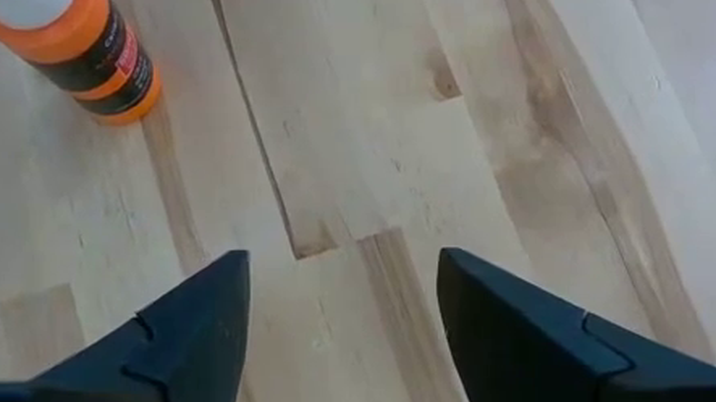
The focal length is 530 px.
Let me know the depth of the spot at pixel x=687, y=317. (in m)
0.221 m.
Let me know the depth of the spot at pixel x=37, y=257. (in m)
0.197 m.
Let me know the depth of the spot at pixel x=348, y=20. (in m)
0.227 m.
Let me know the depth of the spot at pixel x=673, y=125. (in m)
0.234 m.
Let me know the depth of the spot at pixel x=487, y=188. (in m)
0.221 m.
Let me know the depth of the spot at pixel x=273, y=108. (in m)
0.217 m.
